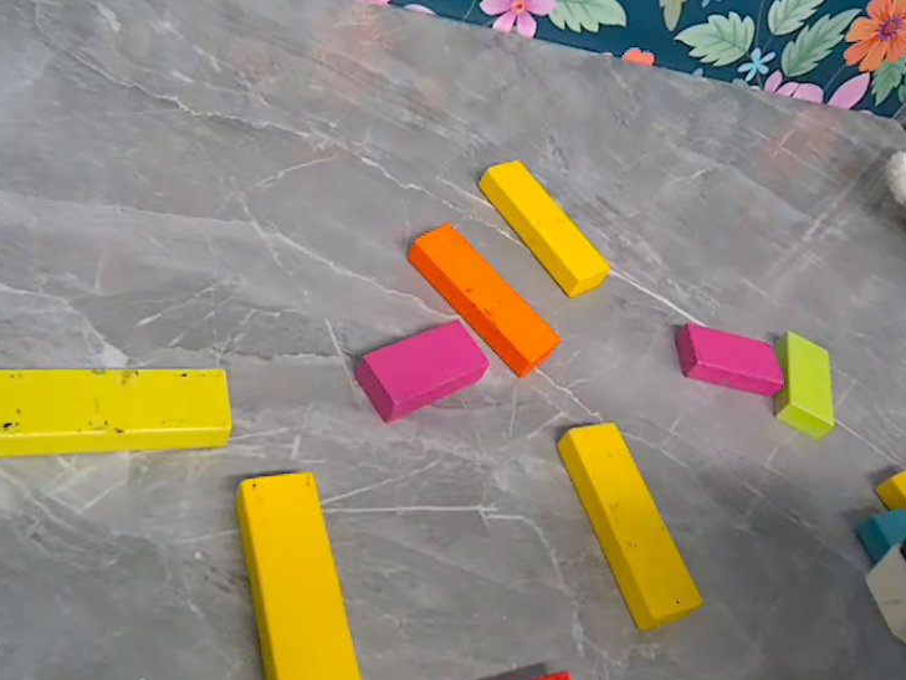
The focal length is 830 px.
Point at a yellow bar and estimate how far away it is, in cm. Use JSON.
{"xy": [291, 565], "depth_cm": 31.1}
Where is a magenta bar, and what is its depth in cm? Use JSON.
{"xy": [424, 368], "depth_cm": 39.5}
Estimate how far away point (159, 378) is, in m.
0.339
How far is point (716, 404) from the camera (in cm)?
47.5
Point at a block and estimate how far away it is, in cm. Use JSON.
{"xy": [605, 476], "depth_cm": 39.4}
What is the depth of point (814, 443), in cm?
48.7
